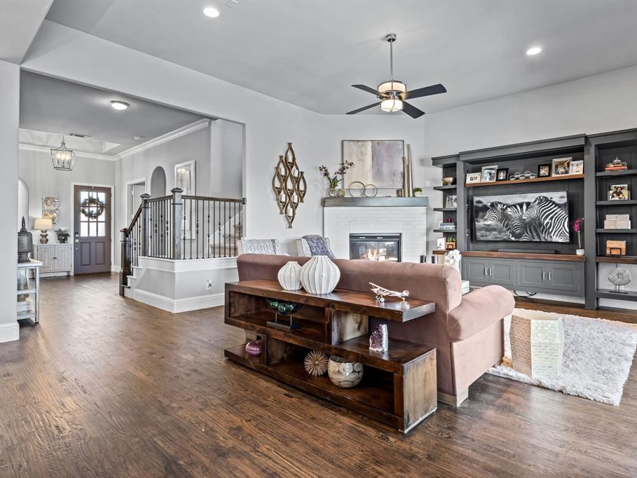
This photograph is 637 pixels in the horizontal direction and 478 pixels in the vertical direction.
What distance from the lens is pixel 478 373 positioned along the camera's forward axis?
97.4 inches

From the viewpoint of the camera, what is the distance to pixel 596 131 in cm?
533

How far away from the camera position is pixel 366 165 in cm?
721

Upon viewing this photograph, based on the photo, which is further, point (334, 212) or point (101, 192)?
point (101, 192)

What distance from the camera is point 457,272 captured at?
219cm

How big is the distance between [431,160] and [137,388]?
238 inches

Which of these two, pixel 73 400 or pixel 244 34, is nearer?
pixel 73 400

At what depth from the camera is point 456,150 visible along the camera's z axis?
6.76 meters

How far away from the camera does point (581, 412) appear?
2.14 metres

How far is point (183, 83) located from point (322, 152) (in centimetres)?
277

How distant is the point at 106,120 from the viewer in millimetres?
7053

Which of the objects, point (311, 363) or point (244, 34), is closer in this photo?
point (311, 363)

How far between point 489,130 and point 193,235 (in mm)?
5708

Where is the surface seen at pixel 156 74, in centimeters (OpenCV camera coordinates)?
(-209, -213, 494)

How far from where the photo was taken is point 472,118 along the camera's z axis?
21.6ft

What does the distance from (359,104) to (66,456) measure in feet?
20.6

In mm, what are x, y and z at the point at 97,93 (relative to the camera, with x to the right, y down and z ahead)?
(-3232, -2133, 5619)

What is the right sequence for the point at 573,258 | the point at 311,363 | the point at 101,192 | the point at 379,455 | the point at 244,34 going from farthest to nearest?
the point at 101,192
the point at 573,258
the point at 244,34
the point at 311,363
the point at 379,455

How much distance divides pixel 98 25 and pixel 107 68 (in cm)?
48

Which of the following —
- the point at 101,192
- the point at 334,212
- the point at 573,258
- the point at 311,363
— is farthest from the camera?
the point at 101,192

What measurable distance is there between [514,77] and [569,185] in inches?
71.7

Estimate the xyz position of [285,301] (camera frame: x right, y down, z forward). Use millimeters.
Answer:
(-228, 439, 2641)

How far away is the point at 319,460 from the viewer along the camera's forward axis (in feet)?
5.62
